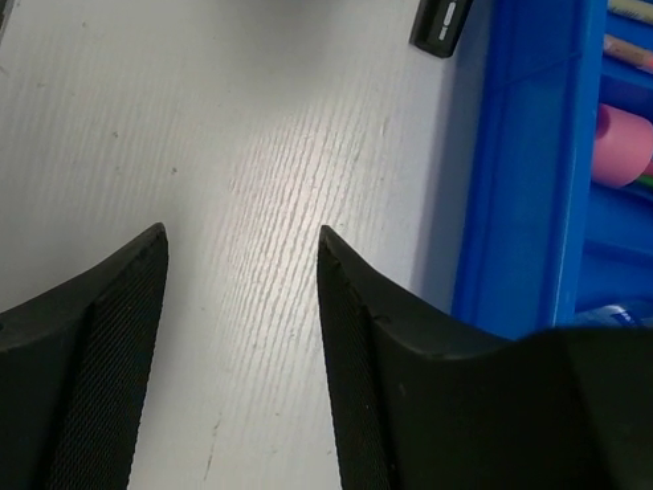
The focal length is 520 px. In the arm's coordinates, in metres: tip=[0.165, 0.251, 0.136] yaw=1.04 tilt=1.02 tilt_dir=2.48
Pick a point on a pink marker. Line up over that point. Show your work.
Pink marker: at (633, 148)
Spot straight below the gripper: (201, 239)
Error right in the image: about 0.219 m
Error up in the image: about 0.048 m
Image right, in the arm's axes = (cos(yaw), sin(yaw)) = (cos(1.04), sin(1.04)) = (0.506, 0.862)
Image up, in the arm's axes = (-sin(yaw), cos(yaw)) = (-0.862, 0.506)
Move = error right * image right + error up * image up = 0.219 * (0.506, 0.862) + 0.048 * (-0.862, 0.506) = (0.069, 0.213) m
Goal = tip + move = (0.165, 0.251) + (0.069, 0.213) = (0.234, 0.464) m
Length of the move = sqrt(0.069^2 + 0.213^2) = 0.224 m
Lined up before the move (within 0.02 m)? 0.224 >= 0.02, so no
